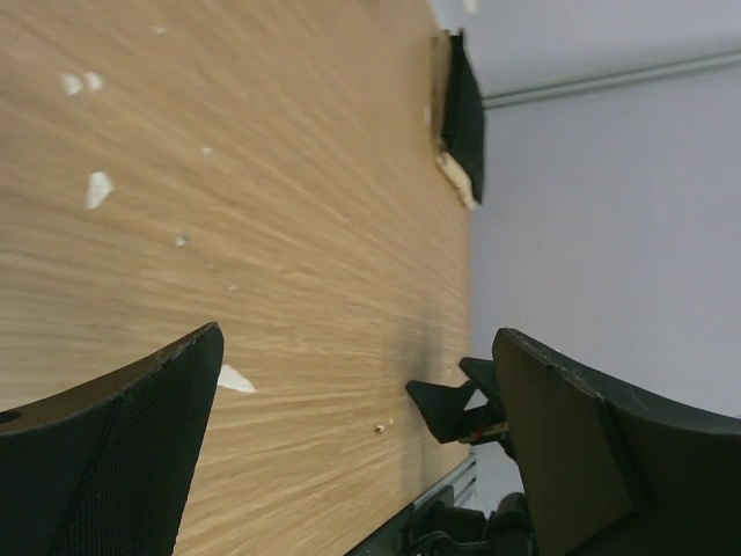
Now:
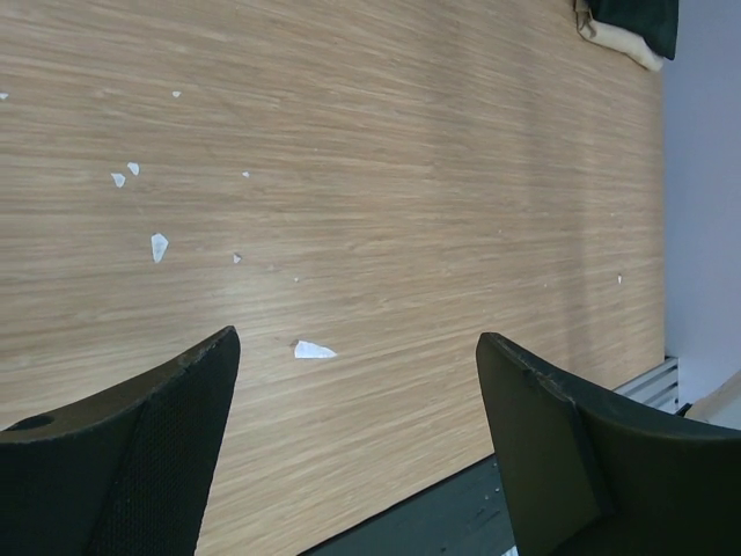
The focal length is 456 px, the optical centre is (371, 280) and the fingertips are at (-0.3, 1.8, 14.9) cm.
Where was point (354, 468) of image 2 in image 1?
[254, 546]
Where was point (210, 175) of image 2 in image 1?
[172, 133]
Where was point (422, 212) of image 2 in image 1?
[337, 258]
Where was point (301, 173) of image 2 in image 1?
[253, 174]
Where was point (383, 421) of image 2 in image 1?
[286, 484]
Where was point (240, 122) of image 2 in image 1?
[211, 94]
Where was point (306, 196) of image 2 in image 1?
[254, 201]
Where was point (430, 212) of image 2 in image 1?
[343, 261]
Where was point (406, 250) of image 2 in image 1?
[323, 292]
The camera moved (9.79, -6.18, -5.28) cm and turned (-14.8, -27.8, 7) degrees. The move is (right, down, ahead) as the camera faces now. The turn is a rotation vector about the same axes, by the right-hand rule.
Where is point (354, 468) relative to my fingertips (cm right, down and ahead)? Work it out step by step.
In image 1: (254, 546)
Lens distortion: small
Without the rotation = (254, 546) rotated by (14.8, 27.8, -7) degrees = (505, 404)
Parallax in x = 505 - 354 = 151 px
Pixels from centre = 505 - 371 = 134 px
Depth = (focal length * move right - pixels from centre * move ahead) / parallax = (456 * 9.79 - 134 * (-5.28)) / 151 = (4464.24 - (-707.52)) / 151 = 5171.76 / 151 = 34.3 cm
Right of the camera = (x - centre x) * depth / focal length = (354 - 371) * 34.3 / 456 = -1.3 cm
Down from the camera = (y - centre y) * depth / focal length = (468 - 280) * 34.3 / 456 = 14.1 cm
From the fingertips = (right, down, depth) - fingertips = (-1.3, 14.1, 34.3) - (-0.3, 1.8, 14.9) = (-1.0, 12.3, 19.4) cm
Is that point where the fingertips would close? no
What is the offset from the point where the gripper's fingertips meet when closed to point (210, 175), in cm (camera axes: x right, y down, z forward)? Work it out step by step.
In image 1: (172, 133)
Lens distortion: small
Without the rotation = (172, 133) rotated by (14.8, 27.8, -7) degrees = (373, 23)
Parallax in x = 373 - 210 = 163 px
Pixels from centre = 373 - 371 = 2 px
Depth = (focal length * move right - pixels from centre * move ahead) / parallax = (456 * 9.79 - 2 * (-5.28)) / 163 = (4464.24 - (-10.56)) / 163 = 4474.8 / 163 = 27.5 cm
Right of the camera ~ -9.8 cm
Down from the camera ~ -6.4 cm
From the fingertips = (right, down, depth) - fingertips = (-9.8, -6.4, 27.5) - (-0.3, 1.8, 14.9) = (-9.5, -8.2, 12.6) cm
Is that point where the fingertips would close? no
